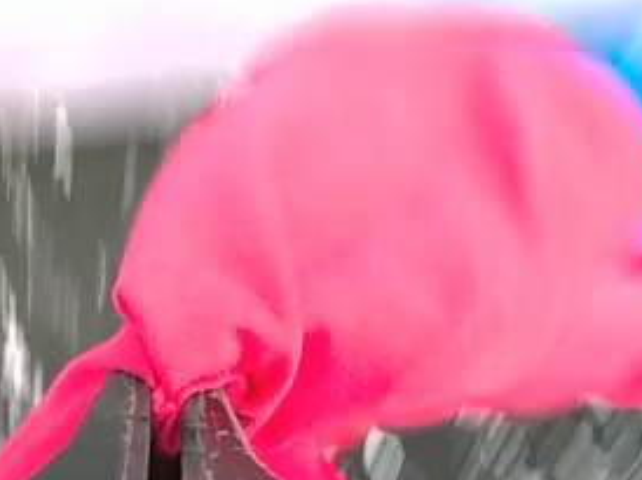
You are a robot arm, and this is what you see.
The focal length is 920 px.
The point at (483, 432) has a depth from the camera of 67 cm.
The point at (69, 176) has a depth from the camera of 65 cm.
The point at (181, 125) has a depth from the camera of 71 cm.
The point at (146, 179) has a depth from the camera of 67 cm.
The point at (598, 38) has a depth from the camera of 83 cm.
